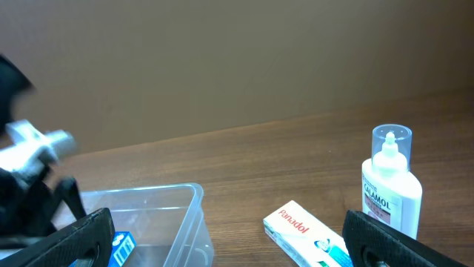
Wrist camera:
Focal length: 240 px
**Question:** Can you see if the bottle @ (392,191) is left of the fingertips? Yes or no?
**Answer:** no

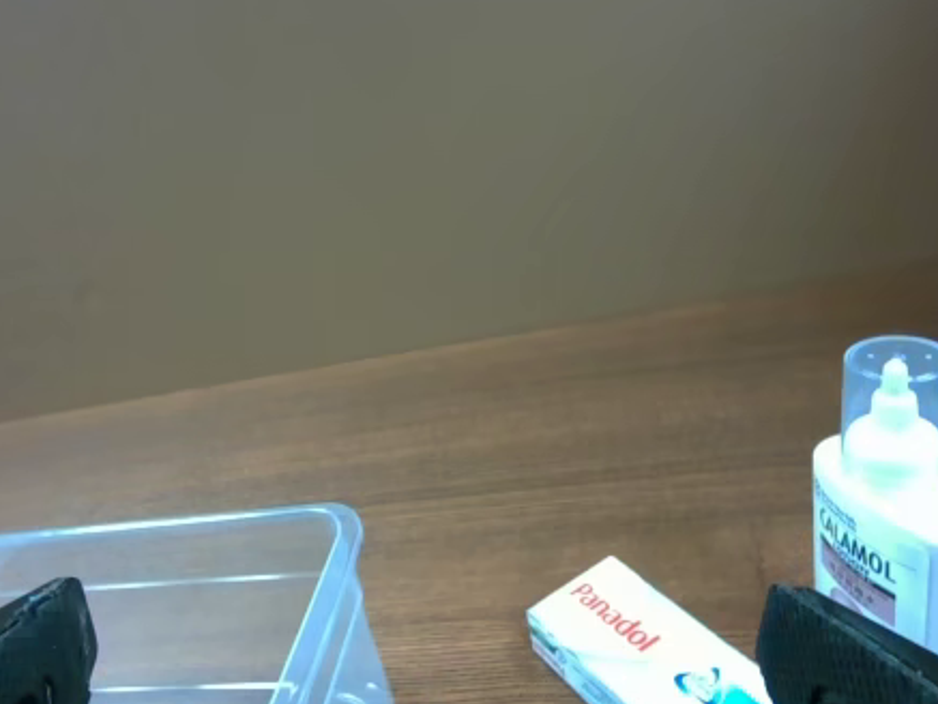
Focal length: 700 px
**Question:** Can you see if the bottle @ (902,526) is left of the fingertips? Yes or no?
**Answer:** no

